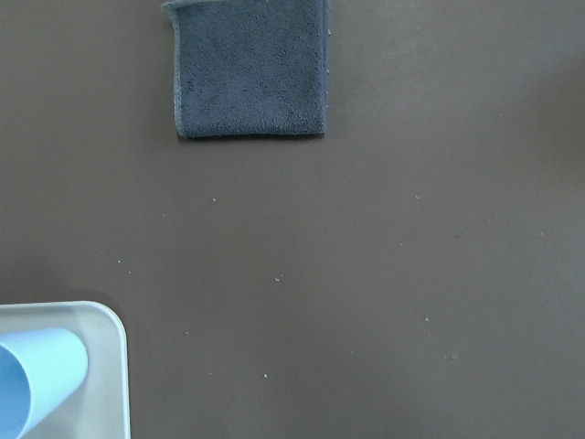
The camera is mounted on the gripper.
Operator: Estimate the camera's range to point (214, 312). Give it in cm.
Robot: 34.6
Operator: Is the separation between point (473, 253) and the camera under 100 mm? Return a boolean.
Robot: false
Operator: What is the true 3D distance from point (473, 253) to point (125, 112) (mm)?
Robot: 309
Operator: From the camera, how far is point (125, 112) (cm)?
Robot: 36.1
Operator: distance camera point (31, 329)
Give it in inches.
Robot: 14.1
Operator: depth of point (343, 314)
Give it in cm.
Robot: 33.7
